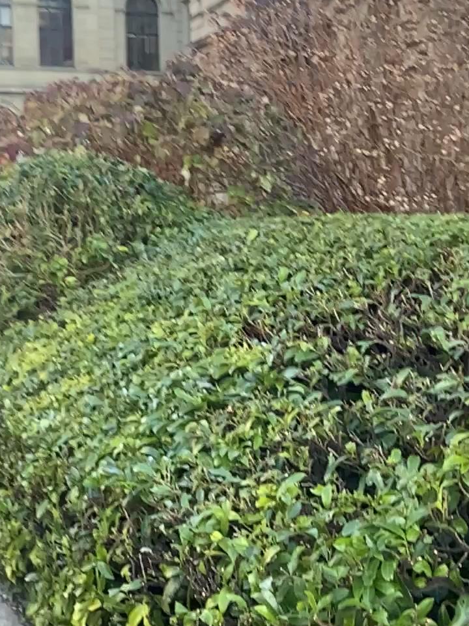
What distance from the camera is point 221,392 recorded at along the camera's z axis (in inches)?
129

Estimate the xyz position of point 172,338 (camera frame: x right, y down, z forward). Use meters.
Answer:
(-0.24, 0.10, 4.03)

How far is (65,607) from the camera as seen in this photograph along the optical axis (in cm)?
328

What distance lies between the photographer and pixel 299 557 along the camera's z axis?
225 cm

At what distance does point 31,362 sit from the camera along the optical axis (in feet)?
15.9

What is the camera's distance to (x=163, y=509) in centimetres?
274

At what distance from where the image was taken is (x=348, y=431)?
2.68 m

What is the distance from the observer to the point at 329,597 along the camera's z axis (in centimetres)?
215

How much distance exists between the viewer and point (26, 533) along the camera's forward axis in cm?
388

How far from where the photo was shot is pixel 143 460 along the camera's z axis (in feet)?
10.1

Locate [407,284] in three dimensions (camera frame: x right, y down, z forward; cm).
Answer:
(58, -10, 351)
